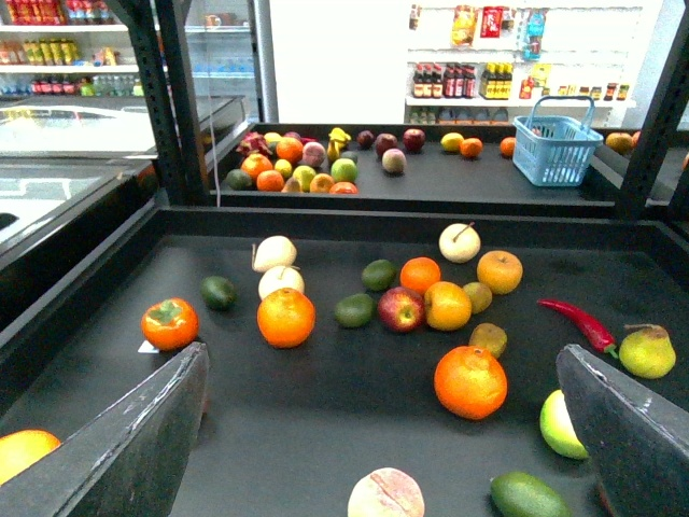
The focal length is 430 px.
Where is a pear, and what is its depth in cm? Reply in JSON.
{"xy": [647, 351], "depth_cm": 65.9}
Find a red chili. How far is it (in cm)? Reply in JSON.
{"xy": [579, 320], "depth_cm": 77.4}
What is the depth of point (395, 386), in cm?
66.5
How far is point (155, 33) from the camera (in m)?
0.896
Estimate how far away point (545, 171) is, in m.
1.407
